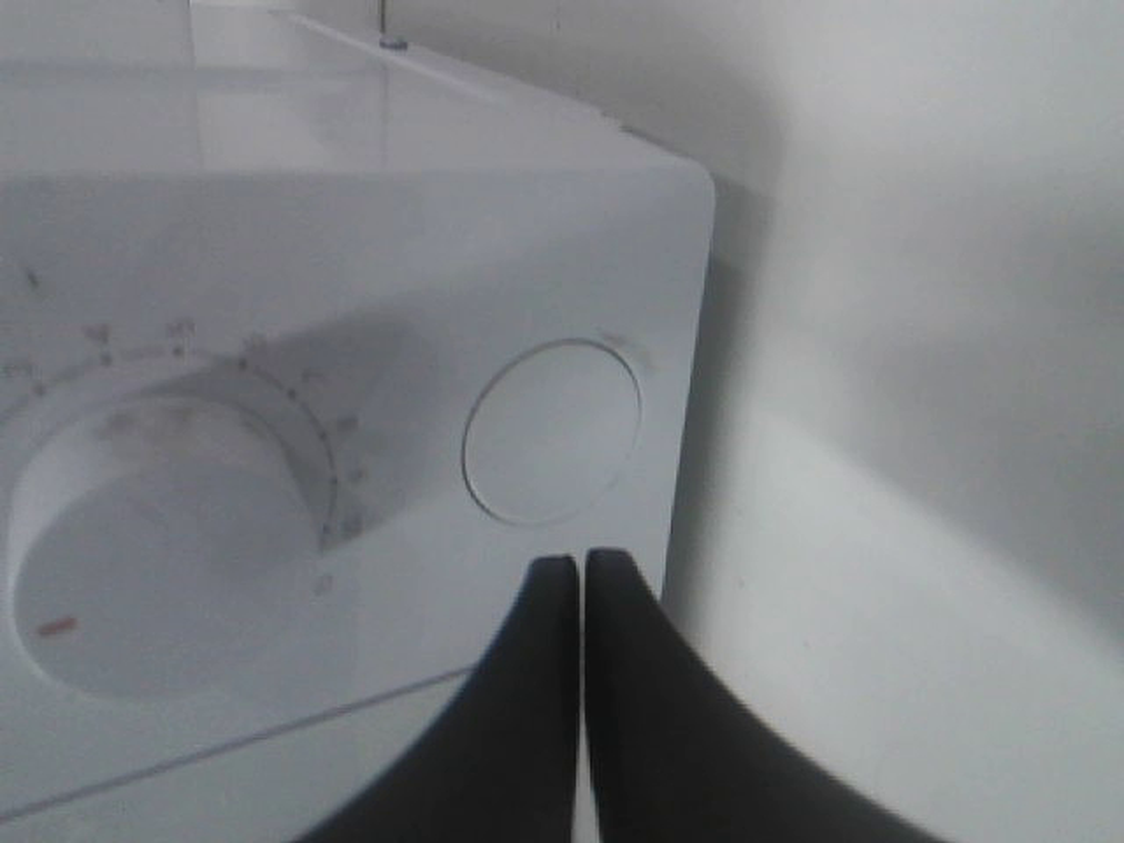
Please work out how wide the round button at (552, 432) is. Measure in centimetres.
about 3.6 cm
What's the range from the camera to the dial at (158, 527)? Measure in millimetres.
about 108 mm
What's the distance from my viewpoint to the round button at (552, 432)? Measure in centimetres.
about 15.3 cm
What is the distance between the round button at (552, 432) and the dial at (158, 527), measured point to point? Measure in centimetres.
about 6.6 cm
